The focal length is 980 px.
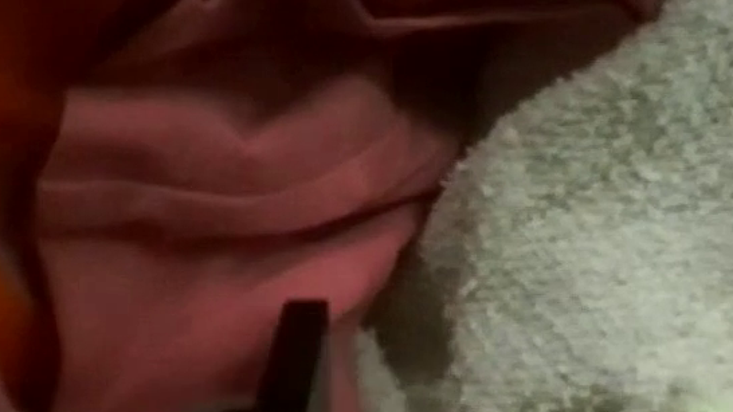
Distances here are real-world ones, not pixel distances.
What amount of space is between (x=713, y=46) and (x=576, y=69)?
2.1 centimetres

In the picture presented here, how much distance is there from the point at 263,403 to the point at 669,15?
83 mm

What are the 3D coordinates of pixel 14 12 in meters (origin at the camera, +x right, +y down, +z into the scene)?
(-0.046, -0.025, 0.132)

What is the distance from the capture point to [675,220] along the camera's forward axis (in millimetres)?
150

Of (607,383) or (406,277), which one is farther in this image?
(406,277)

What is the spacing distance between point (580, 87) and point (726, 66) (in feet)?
0.072

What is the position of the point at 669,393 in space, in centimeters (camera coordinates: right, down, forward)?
(4.4, 2.7, 14.2)

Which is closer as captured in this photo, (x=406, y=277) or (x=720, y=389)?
(x=720, y=389)

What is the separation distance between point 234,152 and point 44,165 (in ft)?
0.090

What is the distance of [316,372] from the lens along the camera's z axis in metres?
0.134

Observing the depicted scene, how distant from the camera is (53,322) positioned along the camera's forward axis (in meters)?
0.152

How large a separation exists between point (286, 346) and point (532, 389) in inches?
1.51

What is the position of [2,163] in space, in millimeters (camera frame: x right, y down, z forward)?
(-51, -6, 142)

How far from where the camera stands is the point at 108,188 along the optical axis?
0.486ft

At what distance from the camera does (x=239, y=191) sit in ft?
0.503

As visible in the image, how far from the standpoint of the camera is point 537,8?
15.2cm

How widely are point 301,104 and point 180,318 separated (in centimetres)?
3.9

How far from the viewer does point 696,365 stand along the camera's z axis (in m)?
0.144

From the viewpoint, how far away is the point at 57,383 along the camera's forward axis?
0.152 meters

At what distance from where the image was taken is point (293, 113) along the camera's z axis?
0.156 m
